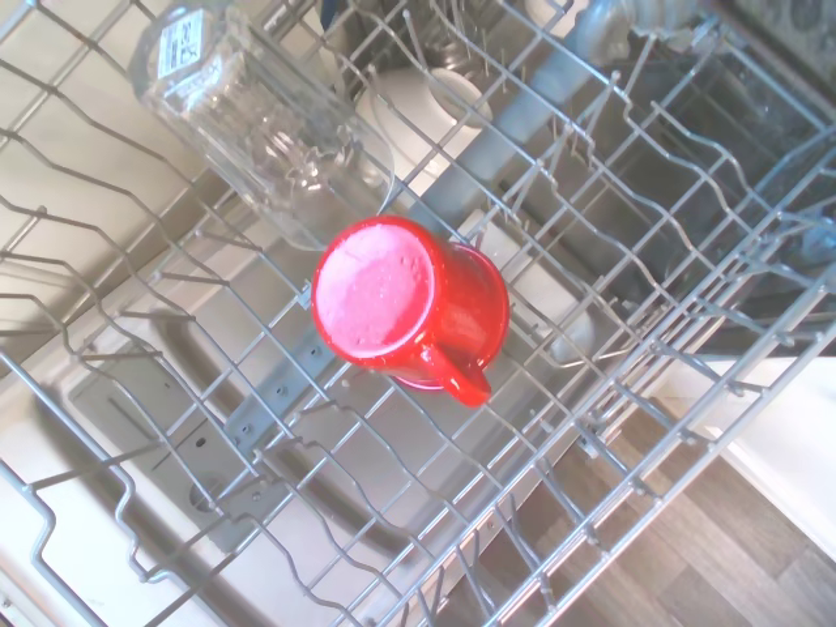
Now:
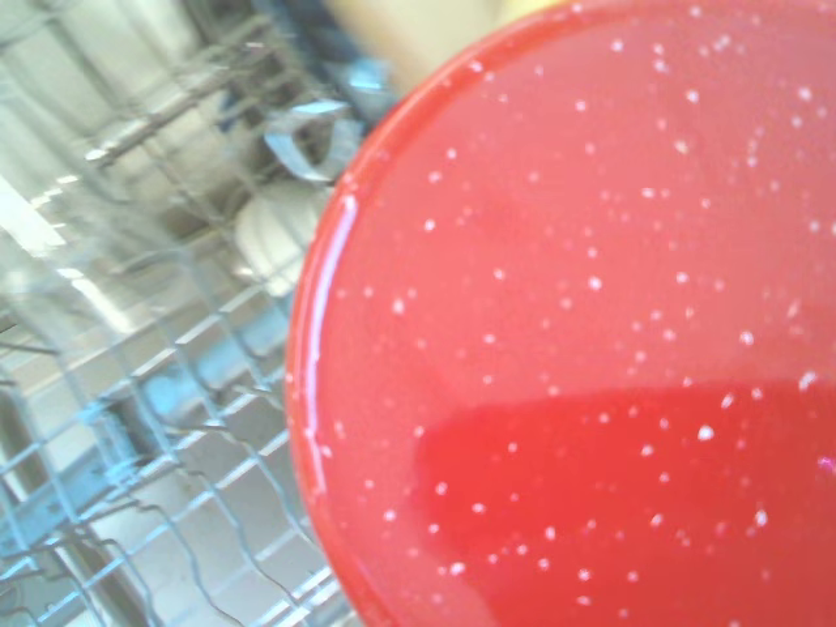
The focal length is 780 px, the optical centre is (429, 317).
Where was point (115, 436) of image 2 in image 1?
hidden
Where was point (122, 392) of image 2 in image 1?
hidden
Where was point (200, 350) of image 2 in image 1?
hidden
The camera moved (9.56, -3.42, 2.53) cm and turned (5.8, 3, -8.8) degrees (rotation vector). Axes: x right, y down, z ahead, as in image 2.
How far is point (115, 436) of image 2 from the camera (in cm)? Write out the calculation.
Match in image 1: hidden, so can't triangulate
Depth ≈ 46.4 cm
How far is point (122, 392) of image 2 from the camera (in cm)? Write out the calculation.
Match in image 1: hidden, so can't triangulate
Depth ≈ 47.5 cm
